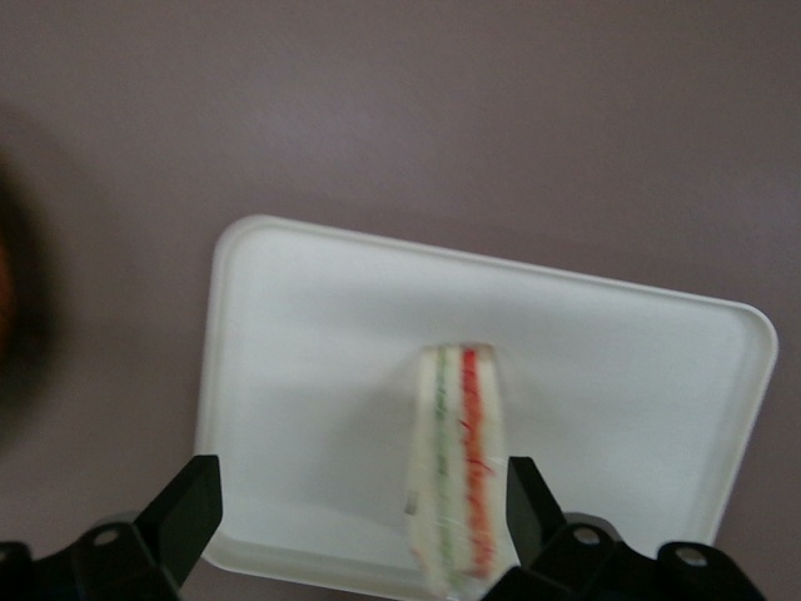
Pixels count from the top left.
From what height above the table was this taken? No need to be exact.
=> ~328 mm
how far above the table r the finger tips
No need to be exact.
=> ~177 mm
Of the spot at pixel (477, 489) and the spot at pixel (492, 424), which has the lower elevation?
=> the spot at pixel (492, 424)
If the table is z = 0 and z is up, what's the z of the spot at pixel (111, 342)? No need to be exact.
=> ~0 mm
